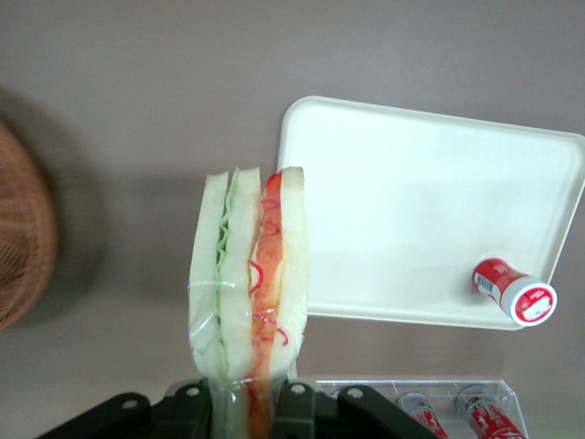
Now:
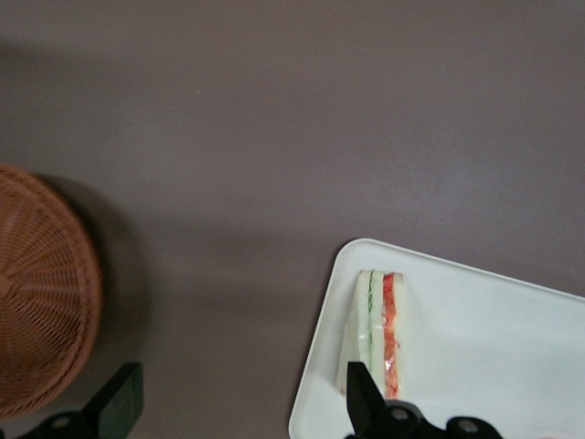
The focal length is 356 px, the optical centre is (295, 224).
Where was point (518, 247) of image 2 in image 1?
[459, 85]
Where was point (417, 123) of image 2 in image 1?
out of view
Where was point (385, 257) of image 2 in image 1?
[332, 113]
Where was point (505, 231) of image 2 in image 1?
[446, 71]
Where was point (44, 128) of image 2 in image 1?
out of view
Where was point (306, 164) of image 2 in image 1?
[236, 21]
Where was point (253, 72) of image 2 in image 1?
out of view
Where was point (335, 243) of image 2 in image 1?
[281, 107]
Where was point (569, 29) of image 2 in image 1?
out of view
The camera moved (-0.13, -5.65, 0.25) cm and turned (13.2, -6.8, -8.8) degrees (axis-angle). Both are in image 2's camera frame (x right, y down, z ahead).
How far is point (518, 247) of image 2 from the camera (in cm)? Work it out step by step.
Match in image 1: (459, 85)
Lens distortion: small
Without the rotation = (459, 85) rotated by (-13.2, 6.8, 8.8) degrees = (516, 197)
Parallax in y = 197 - 247 = -50 px
Pixels from centre = 197 - 224 = -27 px
Depth = (focal length × move down - pixels from centre × move ahead) / parallax = (356 × (-5.65) - (-27) × 0.25) / (-50) = (-2011.4 - (-6.75)) / (-50) = -2004.65 / (-50) = 40.1 cm
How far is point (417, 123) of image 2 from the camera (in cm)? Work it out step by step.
Match in image 1: out of view, so can't triangulate
Estimated depth ≈ 40.0 cm
